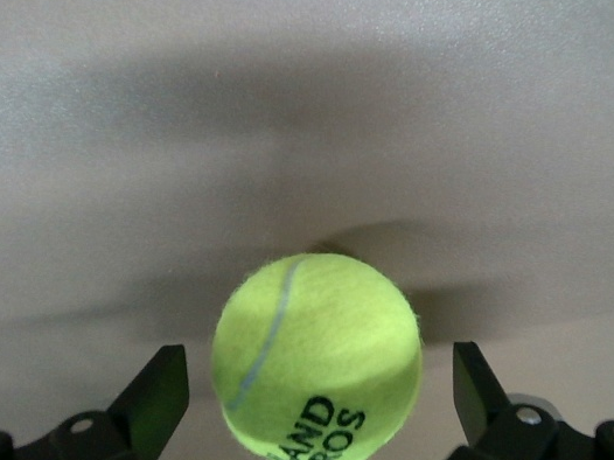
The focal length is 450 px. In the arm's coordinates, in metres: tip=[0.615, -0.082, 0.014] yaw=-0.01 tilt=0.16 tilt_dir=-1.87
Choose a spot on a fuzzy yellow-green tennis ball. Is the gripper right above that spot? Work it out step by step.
Fuzzy yellow-green tennis ball: at (316, 357)
Where the gripper would land: (320, 354)
Error right in the picture ≈ 0.004 m
Error up in the picture ≈ 0.024 m
Picture right, in the arm's axes = (cos(yaw), sin(yaw)) = (cos(-0.01), sin(-0.01)) = (1.000, -0.010)
Picture up, in the arm's axes = (-sin(yaw), cos(yaw)) = (0.010, 1.000)
Move = error right × picture right + error up × picture up = 0.004 × (1.000, -0.010) + 0.024 × (0.010, 1.000) = (0.004, 0.024) m
New position = tip + move = (0.615, -0.082) + (0.004, 0.024) = (0.619, -0.058) m
Length of the move = √(0.004² + 0.024²) = 0.024 m
Lined up (within 0.02 m)? 0.024 ≥ 0.02, so no
